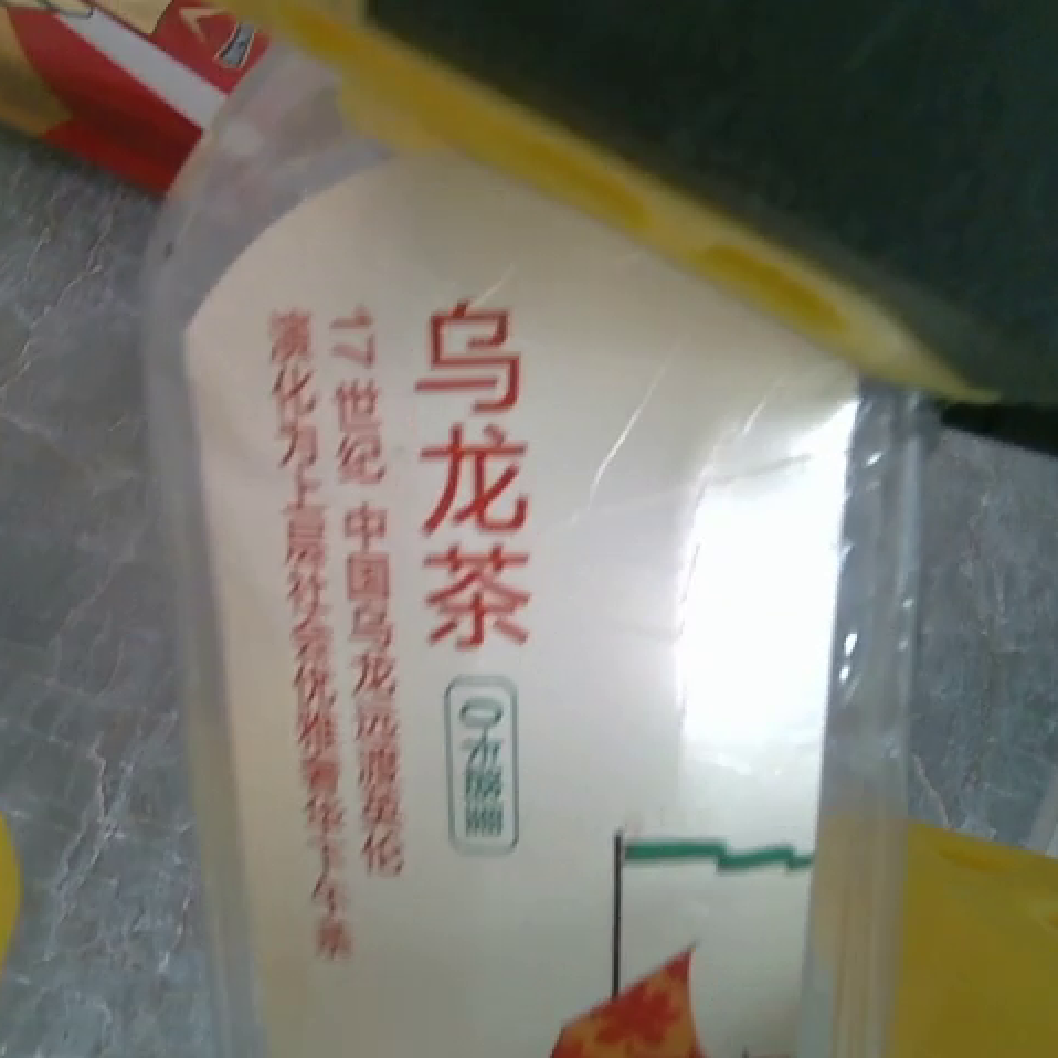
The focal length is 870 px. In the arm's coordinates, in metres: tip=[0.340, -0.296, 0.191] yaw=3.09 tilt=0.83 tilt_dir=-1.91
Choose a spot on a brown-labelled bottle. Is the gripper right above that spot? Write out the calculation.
Brown-labelled bottle: pixel (590, 573)
Spot straight below the gripper: (246, 841)
Gap right in the picture ~ -0.001 m
Gap up in the picture ~ 0.018 m
Picture right, in the arm's axes = (cos(yaw), sin(yaw)) = (cos(3.09), sin(3.09)) = (-0.999, 0.052)
Picture up, in the arm's axes = (-sin(yaw), cos(yaw)) = (-0.052, -0.999)
Move = gap right * picture right + gap up * picture up = -0.001 * (-0.999, 0.052) + 0.018 * (-0.052, -0.999) = (0.000, -0.018) m
Goal = tip + move = (0.340, -0.296) + (0.000, -0.018) = (0.340, -0.314) m
Length of the move = sqrt(0.000**2 + (-0.018)**2) = 0.018 m
Lined up (within 0.02 m)? 0.018 < 0.02, so yes
